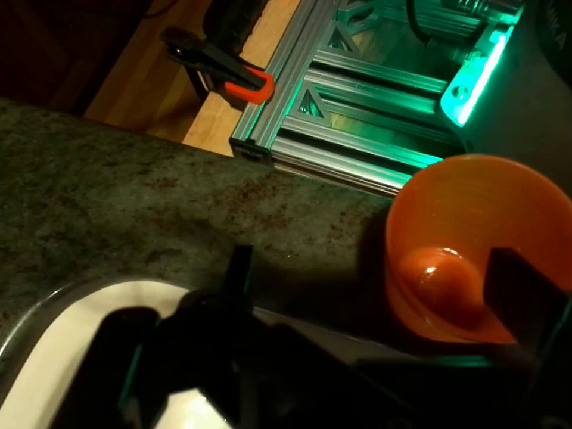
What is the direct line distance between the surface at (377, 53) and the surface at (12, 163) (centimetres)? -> roughly 32.4 cm
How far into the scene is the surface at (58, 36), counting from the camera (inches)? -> roughly 47.2 in
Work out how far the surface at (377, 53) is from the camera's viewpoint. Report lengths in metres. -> roughly 0.423 m
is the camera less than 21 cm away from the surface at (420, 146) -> no
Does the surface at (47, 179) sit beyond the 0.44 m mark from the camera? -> no
